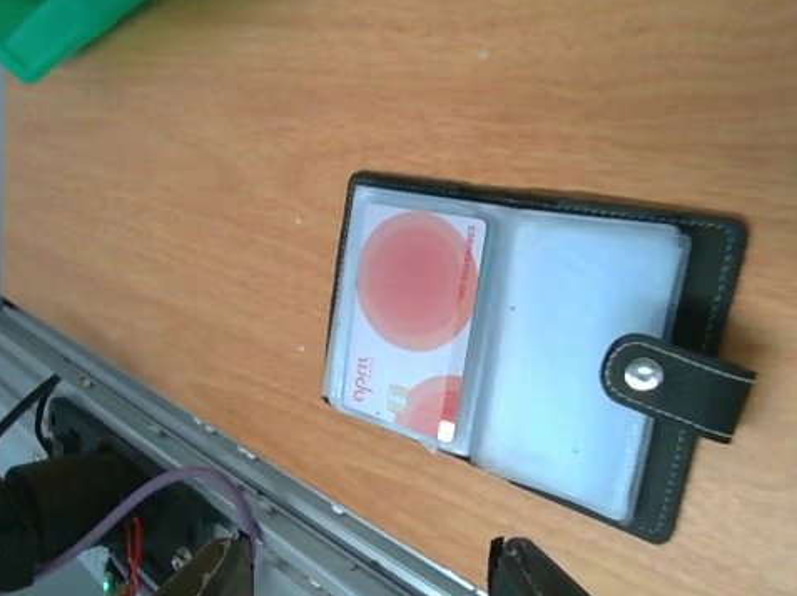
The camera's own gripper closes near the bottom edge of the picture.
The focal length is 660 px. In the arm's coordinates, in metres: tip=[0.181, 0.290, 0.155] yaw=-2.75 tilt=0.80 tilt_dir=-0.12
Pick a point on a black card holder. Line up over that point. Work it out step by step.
Black card holder: at (674, 378)
Where the gripper would land: (662, 430)
Gap right in the picture ≈ 0.003 m
Gap up in the picture ≈ 0.015 m
Picture right, in the arm's axes = (cos(yaw), sin(yaw)) = (cos(-2.75), sin(-2.75)) = (-0.924, -0.382)
Picture up, in the arm's axes = (-sin(yaw), cos(yaw)) = (0.382, -0.924)
Move = gap right * picture right + gap up * picture up = 0.003 * (-0.924, -0.382) + 0.015 * (0.382, -0.924) = (0.003, -0.015) m
Target = tip + move = (0.181, 0.290) + (0.003, -0.015) = (0.184, 0.275) m
Distance to move = sqrt(0.003^2 + (-0.015)^2) = 0.015 m
Lined up already (within 0.02 m)? 0.015 < 0.02, so yes
